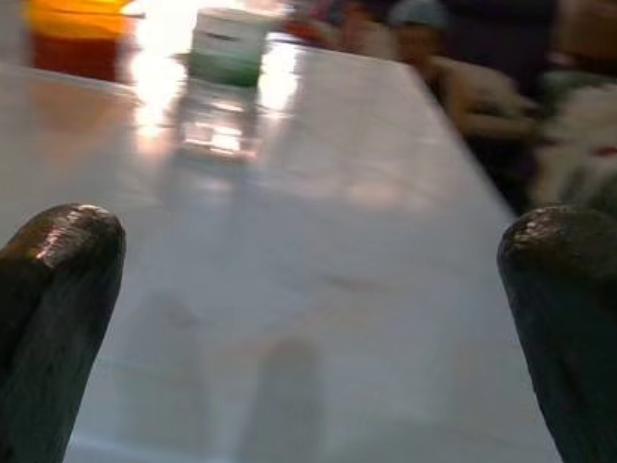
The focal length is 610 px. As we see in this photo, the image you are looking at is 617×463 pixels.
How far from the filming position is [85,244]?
0.268 ft

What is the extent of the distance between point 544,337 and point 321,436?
0.11 m

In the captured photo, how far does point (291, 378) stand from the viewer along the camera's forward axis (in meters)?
0.20

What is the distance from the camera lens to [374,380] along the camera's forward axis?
20.6cm

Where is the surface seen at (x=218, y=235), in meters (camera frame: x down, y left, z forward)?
(0.002, 0.042, 0.278)

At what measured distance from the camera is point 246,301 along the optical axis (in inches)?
9.14

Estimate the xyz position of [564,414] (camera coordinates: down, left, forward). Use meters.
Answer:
(0.025, -0.035, 0.086)

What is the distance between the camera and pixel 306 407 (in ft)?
0.62

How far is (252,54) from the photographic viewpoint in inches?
14.01

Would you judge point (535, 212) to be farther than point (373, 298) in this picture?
No

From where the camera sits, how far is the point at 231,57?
14.06 inches

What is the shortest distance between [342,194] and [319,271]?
4.10 inches

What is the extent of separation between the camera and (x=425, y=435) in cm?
18.8

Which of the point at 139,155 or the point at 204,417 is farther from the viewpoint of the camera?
the point at 139,155

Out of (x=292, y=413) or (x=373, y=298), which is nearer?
(x=292, y=413)

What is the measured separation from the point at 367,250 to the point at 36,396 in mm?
235

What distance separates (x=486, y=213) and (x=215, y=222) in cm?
17.4
